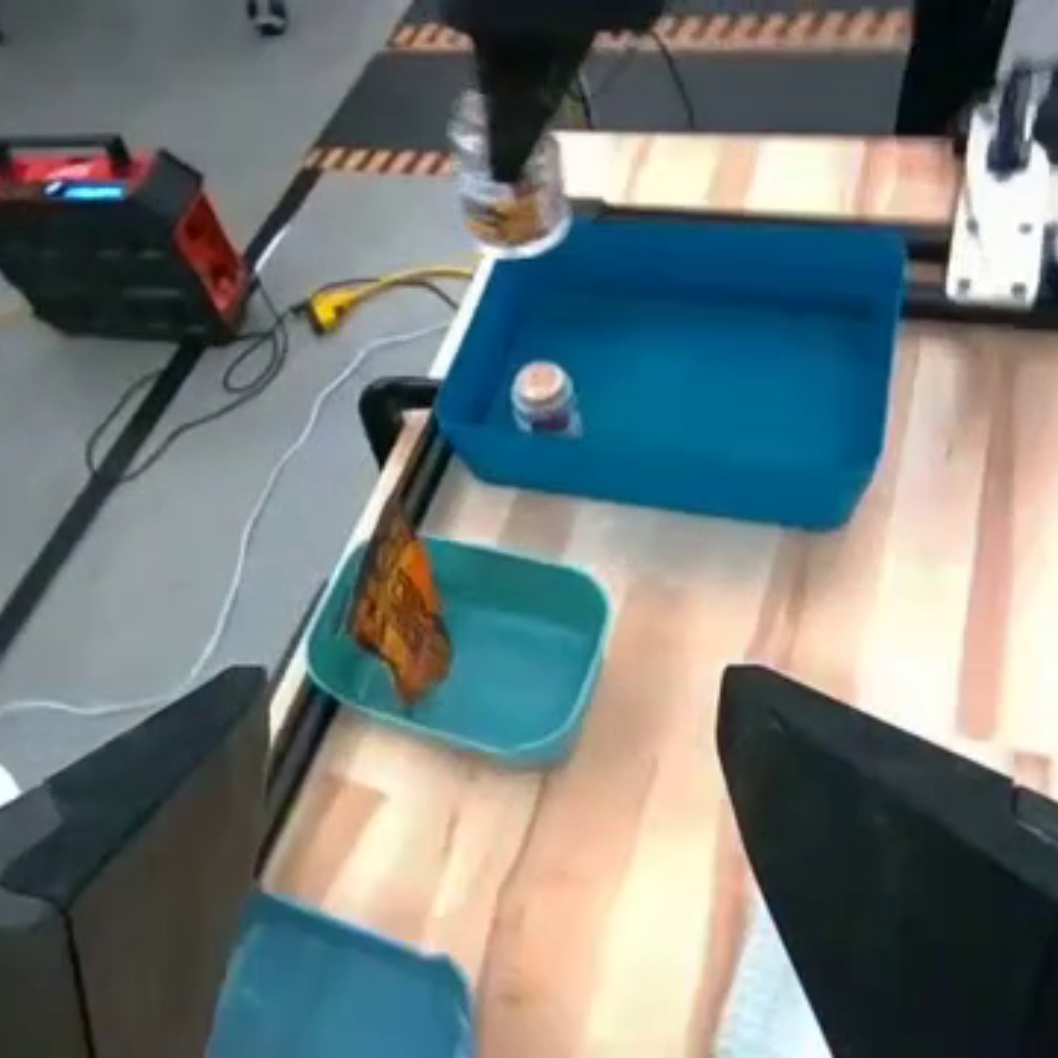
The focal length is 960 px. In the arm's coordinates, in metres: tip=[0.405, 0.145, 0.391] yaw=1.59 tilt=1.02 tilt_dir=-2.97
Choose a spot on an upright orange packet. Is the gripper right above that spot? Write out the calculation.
Upright orange packet: at (398, 615)
Where the gripper would land: below the picture
Error right in the picture ≈ -0.095 m
Error up in the picture ≈ 0.222 m
Picture right, in the arm's axes = (cos(yaw), sin(yaw)) = (cos(1.59), sin(1.59)) = (-0.019, 1.000)
Picture up, in the arm's axes = (-sin(yaw), cos(yaw)) = (-1.000, -0.019)
Move = error right × picture right + error up × picture up = -0.095 × (-0.019, 1.000) + 0.222 × (-1.000, -0.019) = (-0.220, -0.099) m
Target = tip + move = (0.405, 0.145) + (-0.220, -0.099) = (0.185, 0.046) m
Distance to move = √((-0.220)² + (-0.099)²) = 0.241 m
Lined up (within 0.02 m)? 0.241 ≥ 0.02, so no
